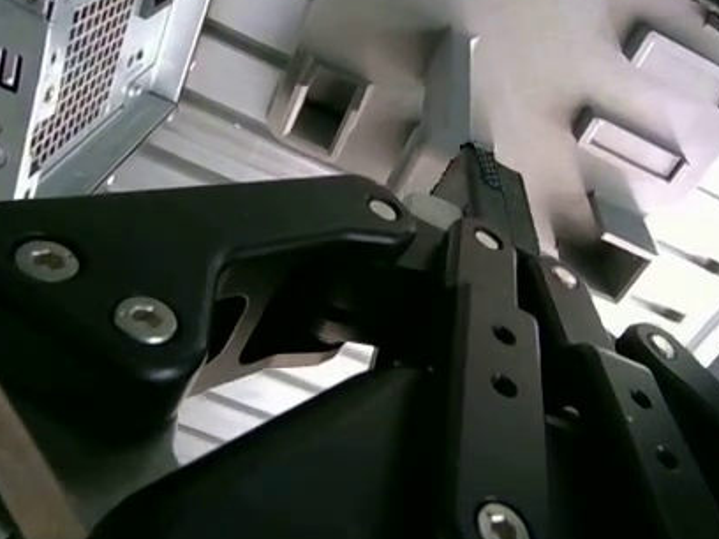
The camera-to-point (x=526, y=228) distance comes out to 14.0 centimetres.
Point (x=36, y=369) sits 7.6 centimetres from the camera.
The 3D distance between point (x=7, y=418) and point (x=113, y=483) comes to 1.4 centimetres.
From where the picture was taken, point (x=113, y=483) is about 7.4 centimetres away.
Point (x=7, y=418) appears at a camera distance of 7.8 centimetres.
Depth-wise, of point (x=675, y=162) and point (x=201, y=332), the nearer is point (x=201, y=332).
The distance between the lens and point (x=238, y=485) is 6.9 centimetres.
